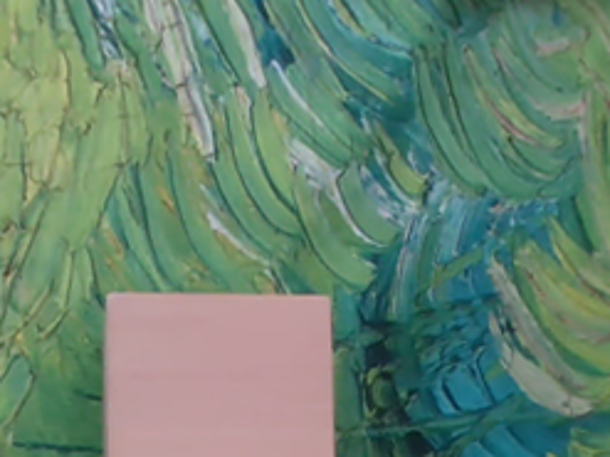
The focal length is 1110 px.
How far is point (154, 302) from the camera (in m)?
0.299
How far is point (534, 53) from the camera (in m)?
0.383
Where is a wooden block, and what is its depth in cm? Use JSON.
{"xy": [221, 359], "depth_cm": 30.0}
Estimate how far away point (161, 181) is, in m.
0.354
